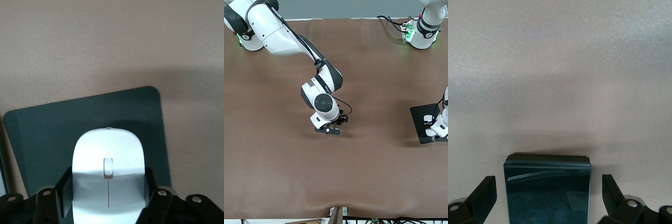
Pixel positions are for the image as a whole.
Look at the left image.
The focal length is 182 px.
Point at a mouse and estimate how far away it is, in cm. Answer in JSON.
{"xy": [108, 175], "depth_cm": 13.5}
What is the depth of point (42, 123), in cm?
18.5
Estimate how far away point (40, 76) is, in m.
0.176
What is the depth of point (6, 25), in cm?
16.7
